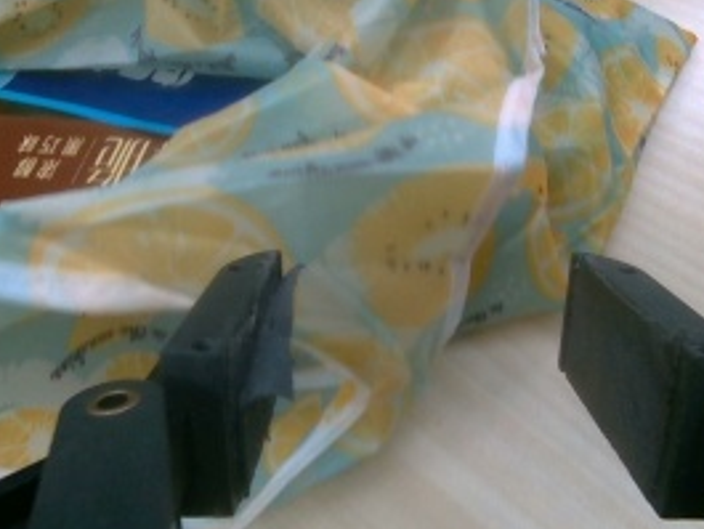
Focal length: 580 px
### how far between the blue box located at (x=112, y=94) and the point at (x=633, y=291)
approximately 20 cm

### how far between the point at (x=511, y=51) and the point at (x=665, y=392)
approximately 13 cm

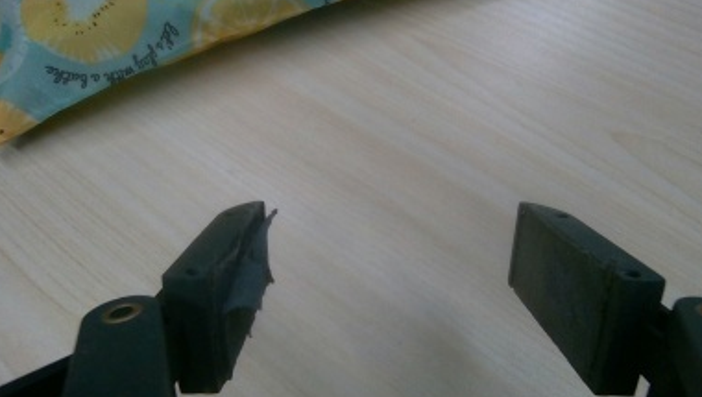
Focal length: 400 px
### how far between the cloth located at (x=100, y=34) and the point at (x=126, y=205)
approximately 8 cm

### how far between the point at (x=396, y=187) and the point at (x=139, y=8)
approximately 13 cm

